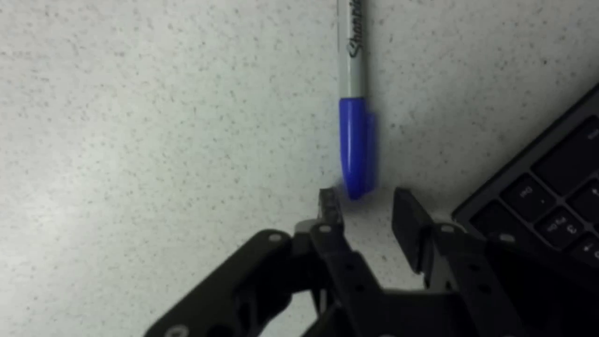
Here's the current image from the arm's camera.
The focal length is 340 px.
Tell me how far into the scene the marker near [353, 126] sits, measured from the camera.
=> It's 16.1 cm away.
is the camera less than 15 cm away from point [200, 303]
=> Yes.
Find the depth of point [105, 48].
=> Close to 16.5 cm.
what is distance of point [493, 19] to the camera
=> 15.4 cm, roughly.
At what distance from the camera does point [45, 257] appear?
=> Somewhere near 19.9 cm.
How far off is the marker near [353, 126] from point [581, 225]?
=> It's about 11.7 cm.
